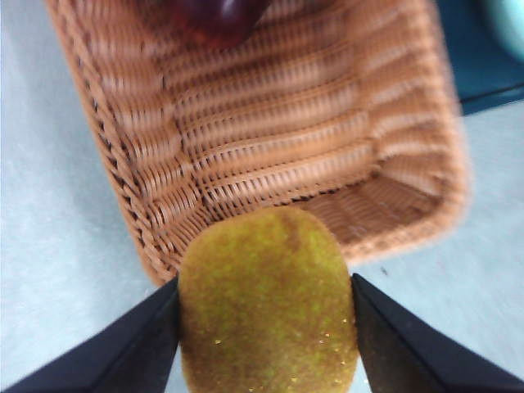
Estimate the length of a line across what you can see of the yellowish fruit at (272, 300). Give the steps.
Real span ≈ 5.0 cm
Opposite edges: (180, 300), (352, 300)
Apparent span = 352 - 180 = 172 px
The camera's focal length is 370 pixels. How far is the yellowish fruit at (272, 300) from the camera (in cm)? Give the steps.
Distance = focal length × real span / apparent span = 370 × 5.0 / 172 = 10.8 cm
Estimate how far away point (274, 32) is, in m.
0.249
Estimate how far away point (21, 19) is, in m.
0.254
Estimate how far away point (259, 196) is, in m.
0.263
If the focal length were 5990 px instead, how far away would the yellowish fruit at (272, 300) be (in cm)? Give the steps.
Distance = focal length × real span / apparent span = 5990 × 5.0 / 172 = 174.1 cm
